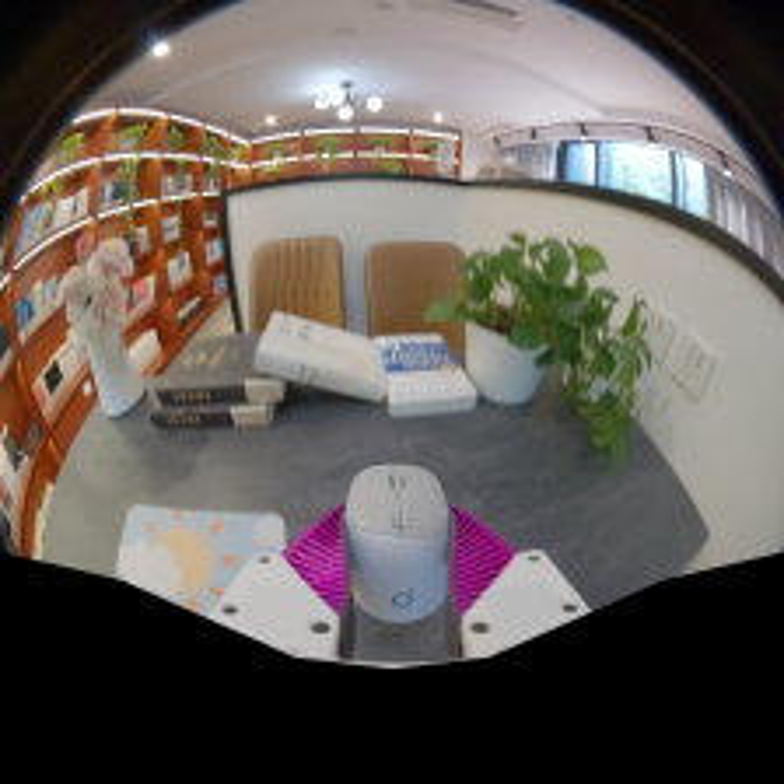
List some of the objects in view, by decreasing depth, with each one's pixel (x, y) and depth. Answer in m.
1. green potted plant: [379, 145]; 3.327 m
2. green potted plant: [327, 148]; 3.257 m
3. brown chair: [285, 274]; 1.172 m
4. brown chair: [400, 278]; 1.023 m
5. white book: [425, 376]; 0.513 m
6. white flower vase: [502, 372]; 0.468 m
7. white book: [295, 348]; 0.454 m
8. dark gray book: [208, 372]; 0.440 m
9. green potted plant: [526, 306]; 0.380 m
10. light blue mouse pad: [183, 558]; 0.248 m

